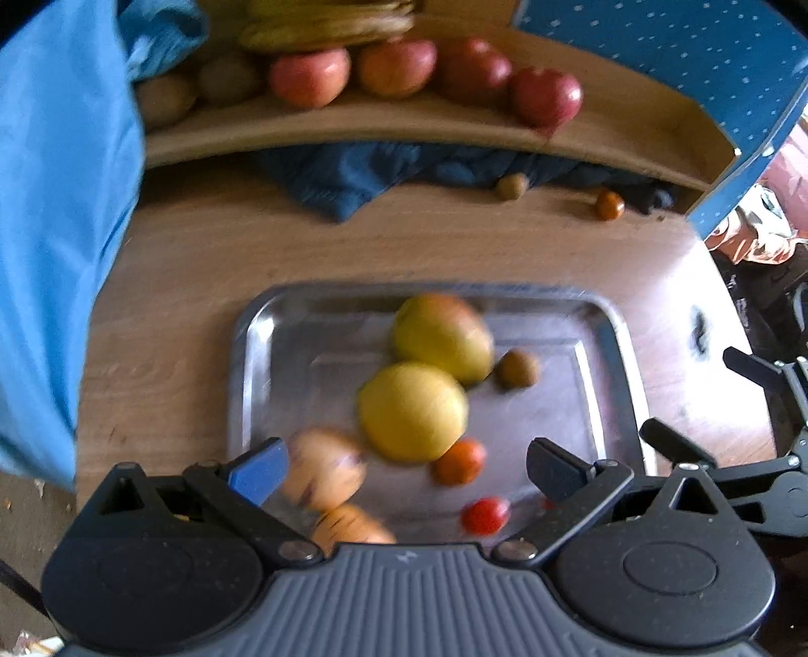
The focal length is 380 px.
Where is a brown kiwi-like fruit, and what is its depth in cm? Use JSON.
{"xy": [516, 369], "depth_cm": 25.1}
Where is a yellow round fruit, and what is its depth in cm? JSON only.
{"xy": [412, 412], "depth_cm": 19.8}
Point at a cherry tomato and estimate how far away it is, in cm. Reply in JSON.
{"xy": [485, 516], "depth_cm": 21.1}
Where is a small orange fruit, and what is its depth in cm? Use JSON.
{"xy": [460, 461], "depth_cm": 21.7}
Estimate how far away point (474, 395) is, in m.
0.26
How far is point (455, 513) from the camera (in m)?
0.23
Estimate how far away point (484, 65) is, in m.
0.25
